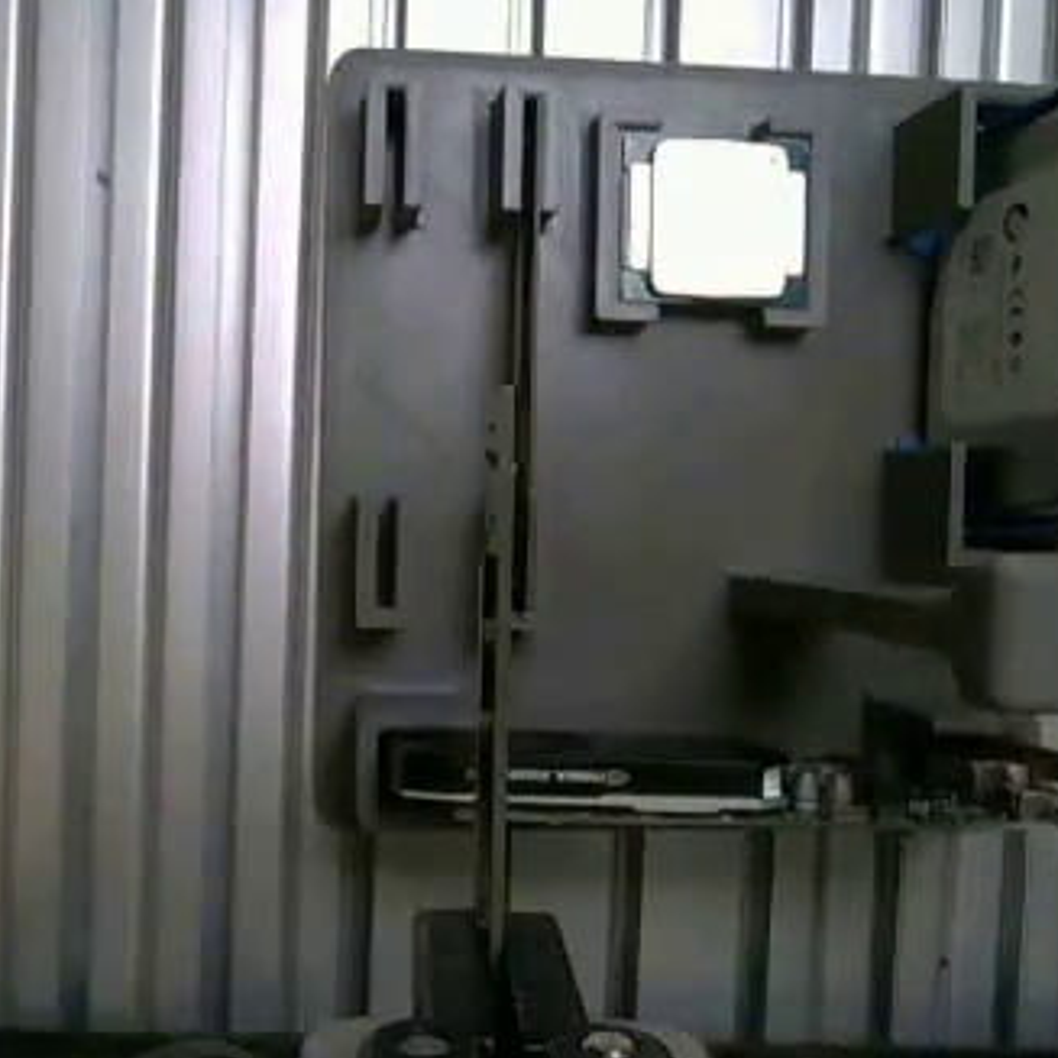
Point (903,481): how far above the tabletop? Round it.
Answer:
1 in
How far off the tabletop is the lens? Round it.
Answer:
14 in
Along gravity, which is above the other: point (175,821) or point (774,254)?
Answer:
Point (774,254)
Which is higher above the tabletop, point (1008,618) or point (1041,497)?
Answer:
Point (1008,618)
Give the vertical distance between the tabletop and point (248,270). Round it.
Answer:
0 in
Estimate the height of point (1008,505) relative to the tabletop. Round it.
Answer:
2 in
